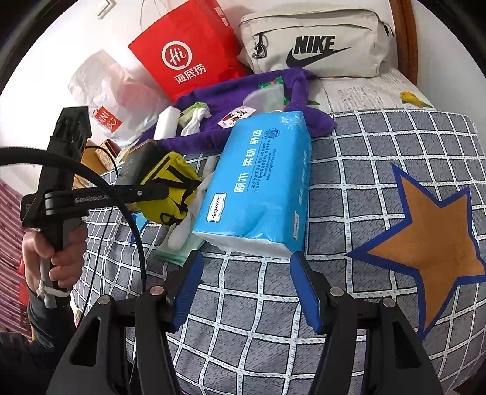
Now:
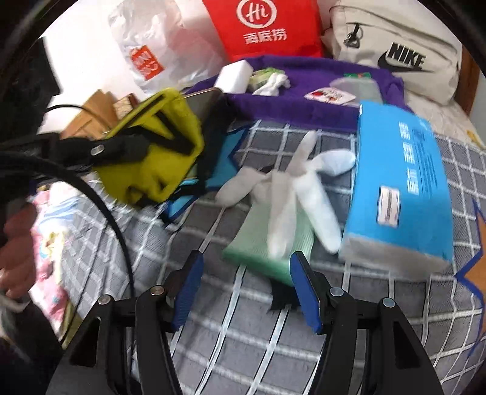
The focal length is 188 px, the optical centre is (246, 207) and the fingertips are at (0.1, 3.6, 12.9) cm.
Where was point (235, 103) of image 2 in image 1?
[165, 148]
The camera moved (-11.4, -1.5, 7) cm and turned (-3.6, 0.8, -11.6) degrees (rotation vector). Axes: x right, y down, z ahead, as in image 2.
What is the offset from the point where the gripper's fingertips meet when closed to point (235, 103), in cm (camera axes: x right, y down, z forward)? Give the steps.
Same point in image 1: (165, 148)
Lens distortion: too large to triangulate
Depth ≈ 23.8 cm
Right of the camera ≈ -1.6 cm
Down from the camera ≈ -14.7 cm
From the fingertips = (right, down, depth) − fingertips = (-1.6, -14.7, 23.8) − (0.1, 3.6, 12.9) = (-1.7, -18.3, 10.9) cm
Between the fingers? no
